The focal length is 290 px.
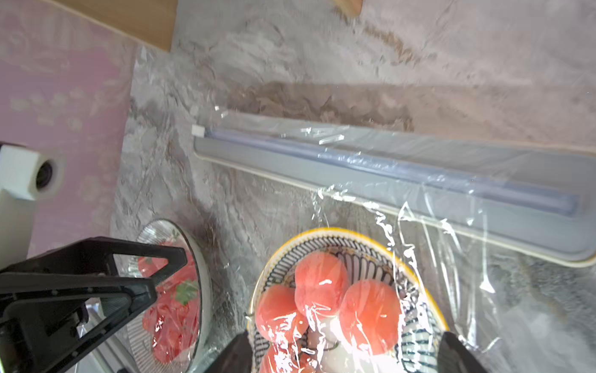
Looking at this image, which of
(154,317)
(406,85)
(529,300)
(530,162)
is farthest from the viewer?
(154,317)

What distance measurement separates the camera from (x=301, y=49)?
1.078ft

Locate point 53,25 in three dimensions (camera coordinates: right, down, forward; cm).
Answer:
(-43.6, -27.1, 59.2)

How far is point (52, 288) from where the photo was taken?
18.5 cm

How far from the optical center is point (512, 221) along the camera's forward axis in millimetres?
133

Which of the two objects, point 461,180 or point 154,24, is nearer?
point 461,180

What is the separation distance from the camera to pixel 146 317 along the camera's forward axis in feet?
1.36

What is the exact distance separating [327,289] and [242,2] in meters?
0.37

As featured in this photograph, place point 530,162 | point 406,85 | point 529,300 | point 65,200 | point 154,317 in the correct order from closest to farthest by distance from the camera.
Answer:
point 530,162, point 529,300, point 406,85, point 154,317, point 65,200

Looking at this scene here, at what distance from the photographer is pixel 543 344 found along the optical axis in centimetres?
16.4

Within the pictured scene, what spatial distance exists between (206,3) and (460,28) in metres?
0.40

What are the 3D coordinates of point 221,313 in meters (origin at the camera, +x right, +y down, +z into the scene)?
(-0.094, 0.153, 0.390)

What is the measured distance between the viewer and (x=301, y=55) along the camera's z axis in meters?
0.33

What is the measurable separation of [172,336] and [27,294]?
224 mm

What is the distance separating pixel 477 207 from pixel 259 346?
22.6 cm

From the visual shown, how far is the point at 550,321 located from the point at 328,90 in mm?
257

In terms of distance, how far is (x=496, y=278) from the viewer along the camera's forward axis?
0.18m

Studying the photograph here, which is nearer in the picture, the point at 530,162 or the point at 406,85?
the point at 530,162

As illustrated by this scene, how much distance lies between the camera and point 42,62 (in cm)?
59.4

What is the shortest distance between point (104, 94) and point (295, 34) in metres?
0.51

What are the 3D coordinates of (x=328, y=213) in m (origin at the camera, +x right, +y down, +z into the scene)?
(0.033, 0.025, 0.288)

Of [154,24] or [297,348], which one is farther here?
[154,24]

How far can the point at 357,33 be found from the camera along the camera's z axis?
0.917 feet
